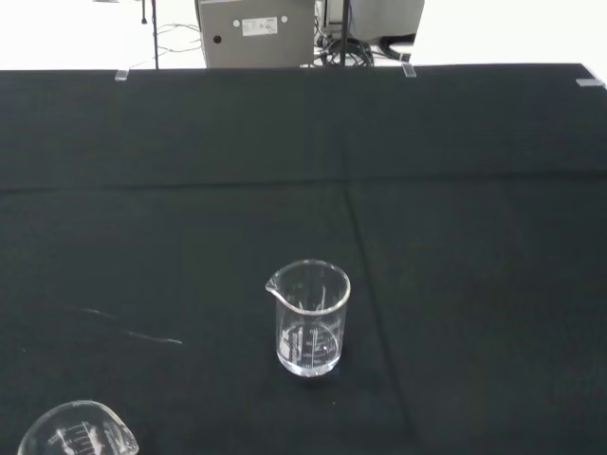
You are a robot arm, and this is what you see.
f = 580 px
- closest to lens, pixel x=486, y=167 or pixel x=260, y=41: pixel x=486, y=167
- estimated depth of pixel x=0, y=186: 0.756 m
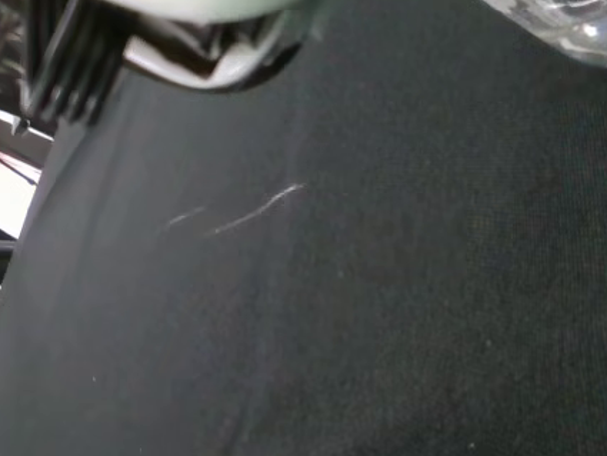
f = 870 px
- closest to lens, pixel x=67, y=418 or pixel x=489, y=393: pixel x=489, y=393
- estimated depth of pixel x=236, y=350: 0.239 m
